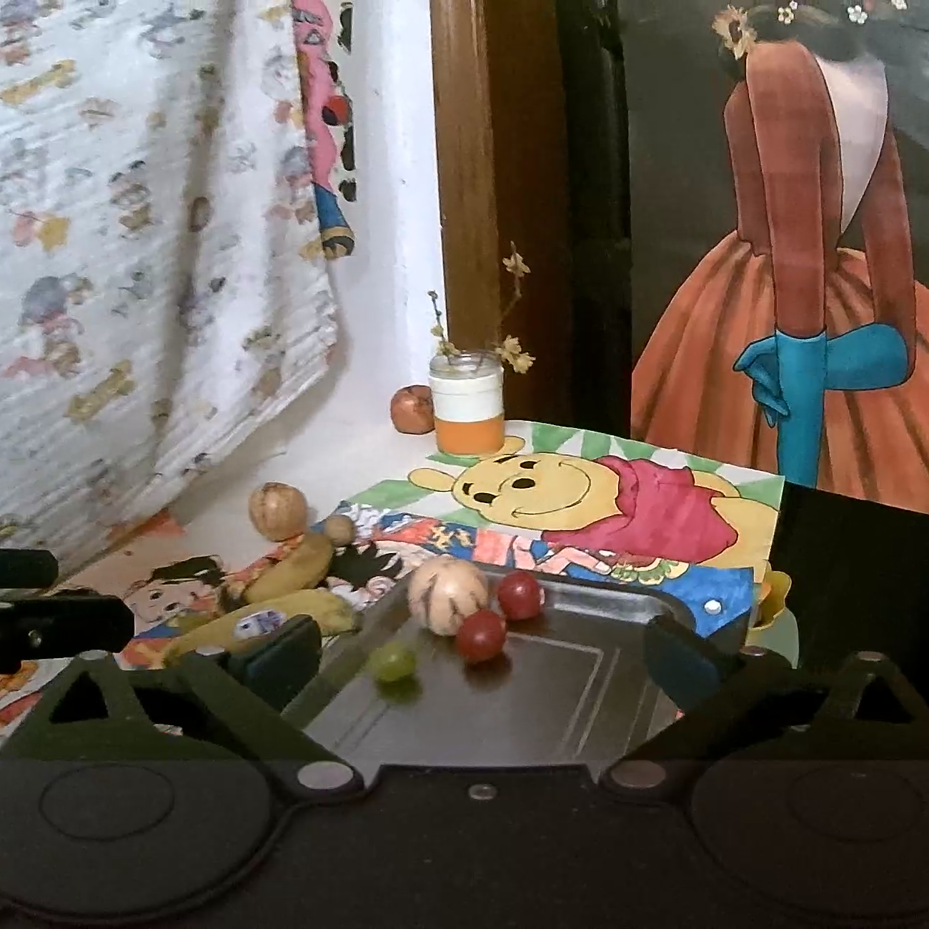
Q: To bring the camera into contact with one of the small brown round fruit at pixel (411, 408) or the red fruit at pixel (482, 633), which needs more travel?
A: the small brown round fruit
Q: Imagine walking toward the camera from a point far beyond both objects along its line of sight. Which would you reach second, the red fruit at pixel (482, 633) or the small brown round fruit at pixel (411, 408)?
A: the red fruit
